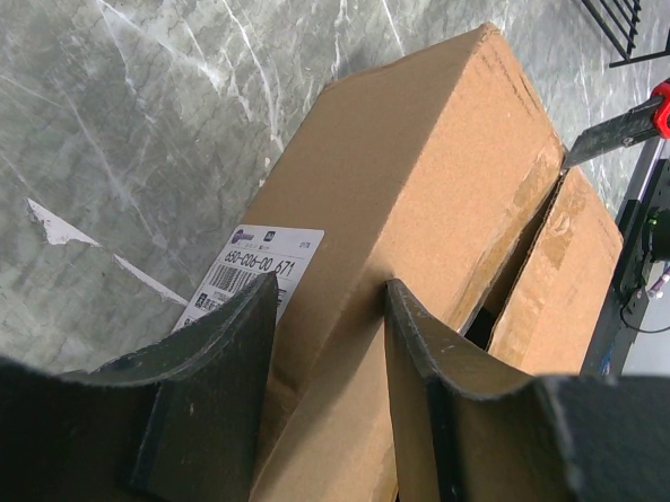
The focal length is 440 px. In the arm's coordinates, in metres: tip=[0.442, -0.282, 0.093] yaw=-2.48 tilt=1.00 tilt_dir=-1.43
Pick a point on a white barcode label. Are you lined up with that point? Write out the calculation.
White barcode label: pixel (254, 251)
Spot straight below the gripper: (327, 286)
Gap right in the image ≈ -0.002 m
Gap up in the image ≈ 0.008 m
Image right, in the arm's axes = (cos(yaw), sin(yaw)) = (cos(-2.48), sin(-2.48)) = (-0.789, -0.614)
Image up, in the arm's axes = (-sin(yaw), cos(yaw)) = (0.614, -0.789)
Move = gap right × image right + gap up × image up = -0.002 × (-0.789, -0.614) + 0.008 × (0.614, -0.789) = (0.006, -0.005) m
Goal = tip + move = (0.442, -0.282) + (0.006, -0.005) = (0.448, -0.287) m
Length of the move = √(0.006² + (-0.005)²) = 0.008 m
Lined up (within 0.02 m)? 0.008 < 0.02, so yes
